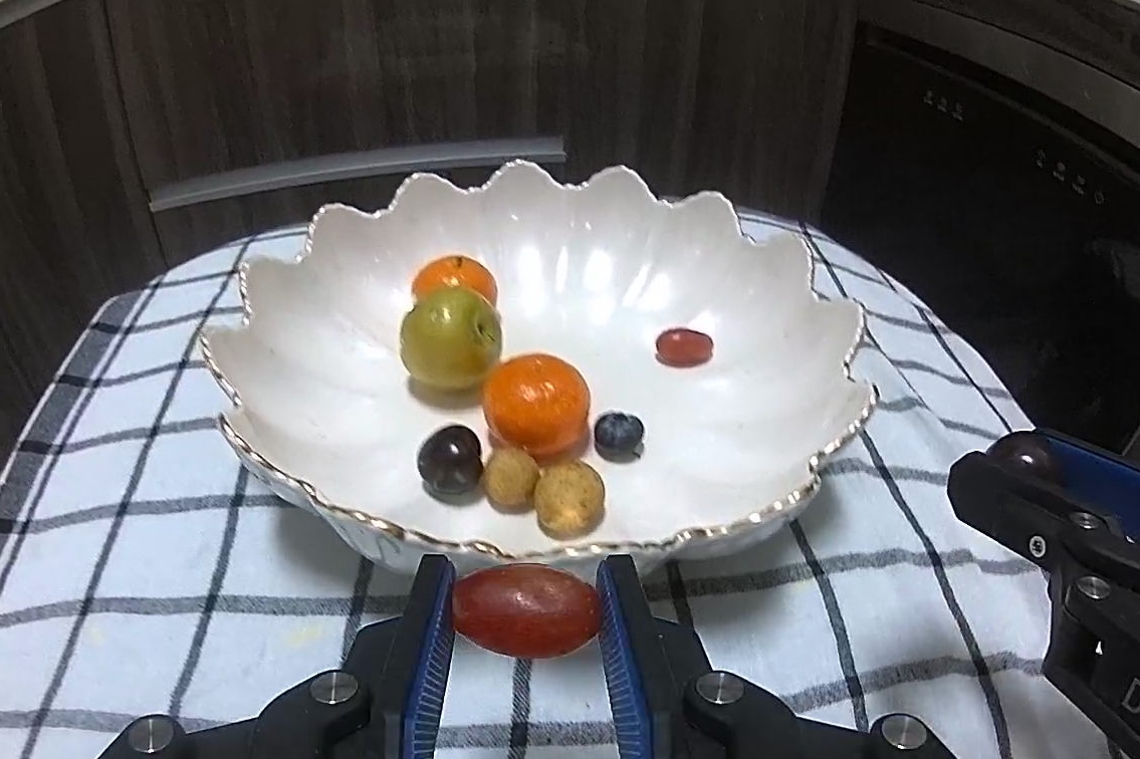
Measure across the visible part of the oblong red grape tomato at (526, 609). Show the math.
Actual span ≈ 1.9 cm
Edge pixels: (526, 563), (526, 658)
Span in pixels = 658 - 563 = 95 px
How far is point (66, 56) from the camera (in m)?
0.533
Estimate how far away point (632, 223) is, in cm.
34.9
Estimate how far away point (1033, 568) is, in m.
0.198
